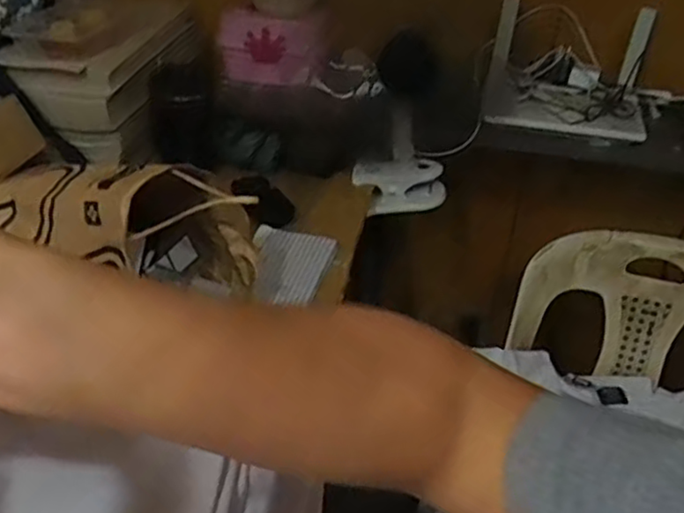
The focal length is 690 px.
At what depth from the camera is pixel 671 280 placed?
103.5 cm

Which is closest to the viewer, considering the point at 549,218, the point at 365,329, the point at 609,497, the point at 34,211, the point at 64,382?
the point at 64,382

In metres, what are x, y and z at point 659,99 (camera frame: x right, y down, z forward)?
(0.504, -0.250, 1.087)

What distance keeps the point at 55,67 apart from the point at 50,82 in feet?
0.073

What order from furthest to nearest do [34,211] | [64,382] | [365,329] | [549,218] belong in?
[549,218], [34,211], [365,329], [64,382]

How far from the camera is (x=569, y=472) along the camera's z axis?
25.3 cm

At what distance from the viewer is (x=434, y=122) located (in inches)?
37.57

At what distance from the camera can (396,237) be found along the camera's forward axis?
129.5 centimetres

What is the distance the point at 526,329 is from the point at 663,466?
0.872 metres

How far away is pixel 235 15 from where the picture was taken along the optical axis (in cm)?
109.1

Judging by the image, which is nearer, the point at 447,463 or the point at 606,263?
the point at 447,463

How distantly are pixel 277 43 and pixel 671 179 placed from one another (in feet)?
2.108

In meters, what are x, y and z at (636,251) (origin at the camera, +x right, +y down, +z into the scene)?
(0.446, -0.007, 1.036)

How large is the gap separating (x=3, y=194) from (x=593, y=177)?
83.2 centimetres

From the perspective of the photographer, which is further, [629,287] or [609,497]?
[629,287]

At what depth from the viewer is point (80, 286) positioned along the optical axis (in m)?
0.207

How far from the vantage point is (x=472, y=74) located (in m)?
1.064

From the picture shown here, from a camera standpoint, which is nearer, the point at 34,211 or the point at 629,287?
the point at 34,211

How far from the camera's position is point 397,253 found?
4.364 ft

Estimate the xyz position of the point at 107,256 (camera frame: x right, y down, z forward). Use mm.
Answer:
(-196, 0, 572)

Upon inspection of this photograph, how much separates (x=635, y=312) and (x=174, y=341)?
38.90 inches

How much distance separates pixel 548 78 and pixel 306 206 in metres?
0.455

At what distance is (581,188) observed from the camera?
111.8 centimetres
